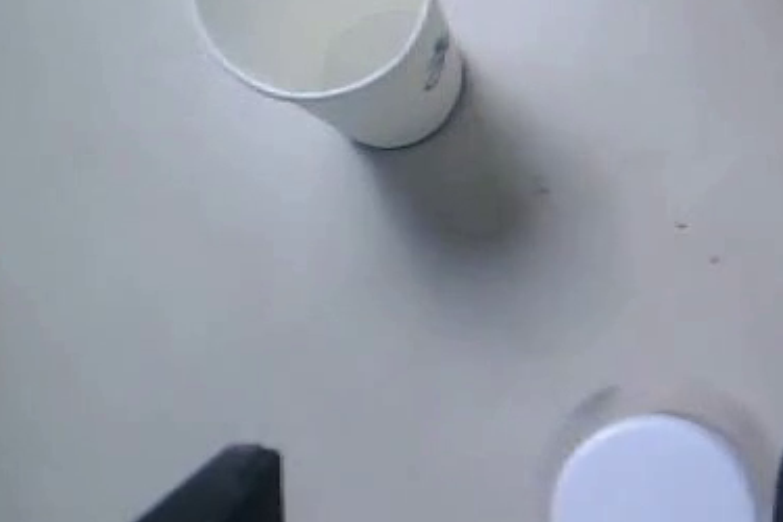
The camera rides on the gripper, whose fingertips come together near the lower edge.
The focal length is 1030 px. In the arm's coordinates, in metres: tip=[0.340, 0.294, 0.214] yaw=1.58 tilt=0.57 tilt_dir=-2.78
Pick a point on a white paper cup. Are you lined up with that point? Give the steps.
White paper cup: at (320, 11)
Spot straight below the gripper: (614, 483)
Offset right in the picture ≈ -0.122 m
Offset up in the picture ≈ 0.154 m
Picture right, in the arm's axes = (cos(yaw), sin(yaw)) = (cos(1.58), sin(1.58)) = (-0.009, 1.000)
Picture up, in the arm's axes = (-sin(yaw), cos(yaw)) = (-1.000, -0.009)
Move = offset right × picture right + offset up × picture up = -0.122 × (-0.009, 1.000) + 0.154 × (-1.000, -0.009) = (-0.153, -0.123) m
Target = tip + move = (0.340, 0.294) + (-0.153, -0.123) = (0.187, 0.171) m
Length of the move = √((-0.153)² + (-0.123)²) = 0.196 m
Lined up (within 0.02 m)? 0.196 ≥ 0.02, so no
